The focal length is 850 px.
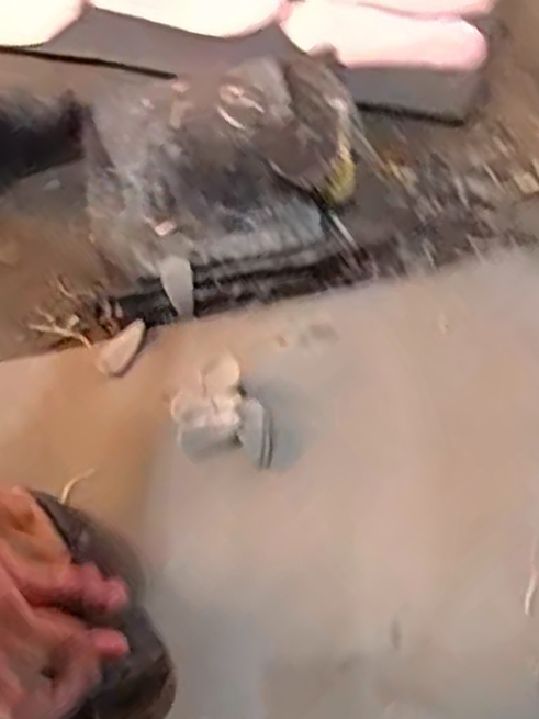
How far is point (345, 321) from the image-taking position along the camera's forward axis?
962 millimetres

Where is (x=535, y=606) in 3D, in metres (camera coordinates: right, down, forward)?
(0.260, 0.242, 0.791)

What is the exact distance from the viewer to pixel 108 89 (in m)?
1.133

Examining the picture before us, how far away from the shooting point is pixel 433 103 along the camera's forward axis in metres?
1.122

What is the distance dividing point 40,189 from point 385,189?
0.430 meters

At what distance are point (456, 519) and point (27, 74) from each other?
78.9 cm

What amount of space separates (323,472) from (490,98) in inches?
21.97

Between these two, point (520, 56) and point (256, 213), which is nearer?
point (256, 213)

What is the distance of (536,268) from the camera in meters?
0.986

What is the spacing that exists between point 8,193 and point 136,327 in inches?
10.53

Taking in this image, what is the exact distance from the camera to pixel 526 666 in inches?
30.03

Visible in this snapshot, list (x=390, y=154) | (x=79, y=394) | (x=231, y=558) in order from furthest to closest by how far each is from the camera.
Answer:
(x=390, y=154)
(x=79, y=394)
(x=231, y=558)

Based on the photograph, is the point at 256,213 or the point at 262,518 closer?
the point at 262,518

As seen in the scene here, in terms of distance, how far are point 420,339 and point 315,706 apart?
0.411 metres

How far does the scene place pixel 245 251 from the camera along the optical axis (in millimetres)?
996

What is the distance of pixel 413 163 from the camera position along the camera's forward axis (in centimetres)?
107.9

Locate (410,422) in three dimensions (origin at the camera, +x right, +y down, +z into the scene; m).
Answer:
(0.153, 0.069, 0.905)

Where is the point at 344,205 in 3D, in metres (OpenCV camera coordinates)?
(0.090, -0.175, 1.009)

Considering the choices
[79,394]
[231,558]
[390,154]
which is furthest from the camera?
[390,154]

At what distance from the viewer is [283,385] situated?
0.943 metres

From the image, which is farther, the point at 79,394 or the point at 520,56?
the point at 520,56

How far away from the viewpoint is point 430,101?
1123mm

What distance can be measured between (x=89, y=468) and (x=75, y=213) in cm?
33.0
